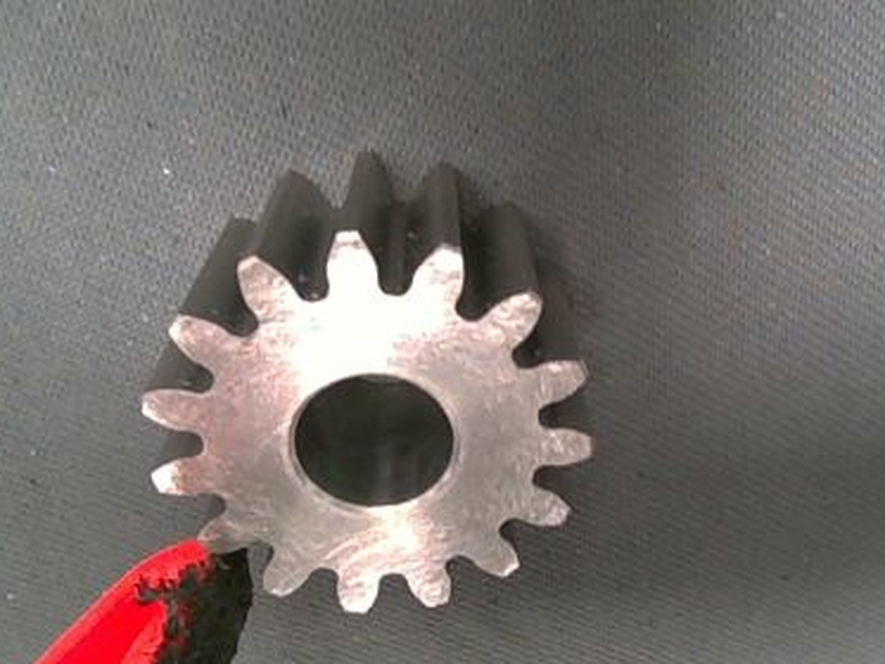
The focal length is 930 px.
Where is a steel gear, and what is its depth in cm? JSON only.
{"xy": [366, 359], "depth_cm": 8.1}
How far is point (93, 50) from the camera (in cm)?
9.0
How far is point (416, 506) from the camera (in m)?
0.089
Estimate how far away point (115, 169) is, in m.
0.095
